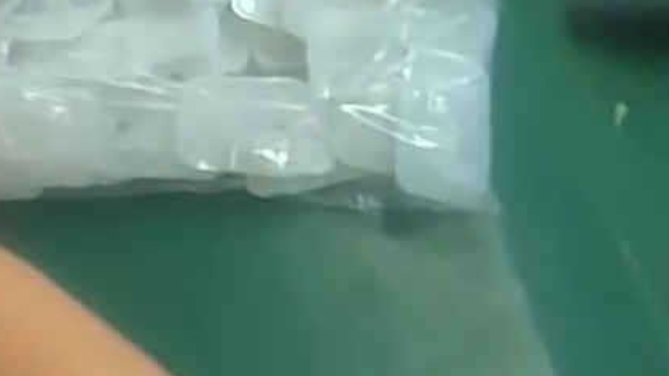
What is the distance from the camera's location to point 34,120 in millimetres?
403

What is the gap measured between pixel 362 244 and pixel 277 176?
4.7cm

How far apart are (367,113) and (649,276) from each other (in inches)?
5.26

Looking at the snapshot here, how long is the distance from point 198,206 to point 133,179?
31 millimetres

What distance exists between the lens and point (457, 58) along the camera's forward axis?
0.440 m

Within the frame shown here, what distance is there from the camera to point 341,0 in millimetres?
443

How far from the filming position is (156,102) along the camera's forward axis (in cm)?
41.5

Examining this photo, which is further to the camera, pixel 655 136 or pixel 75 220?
pixel 655 136

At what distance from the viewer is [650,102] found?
0.483m

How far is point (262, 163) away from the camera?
0.423m

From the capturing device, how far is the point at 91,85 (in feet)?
1.342

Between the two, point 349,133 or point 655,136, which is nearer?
point 349,133

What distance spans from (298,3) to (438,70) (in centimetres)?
7.2

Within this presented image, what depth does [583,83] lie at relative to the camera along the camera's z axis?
48.1 cm

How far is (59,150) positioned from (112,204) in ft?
0.109

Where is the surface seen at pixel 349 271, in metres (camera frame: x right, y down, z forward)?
(0.006, 0.035, 0.419)

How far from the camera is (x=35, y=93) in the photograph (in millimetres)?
401

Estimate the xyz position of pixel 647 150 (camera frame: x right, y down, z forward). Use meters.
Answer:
(0.142, -0.018, 0.472)

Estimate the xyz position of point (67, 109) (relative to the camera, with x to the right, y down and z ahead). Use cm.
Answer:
(-11.5, -3.3, 40.5)

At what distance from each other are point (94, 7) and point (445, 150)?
18.0 centimetres

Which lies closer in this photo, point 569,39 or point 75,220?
point 75,220
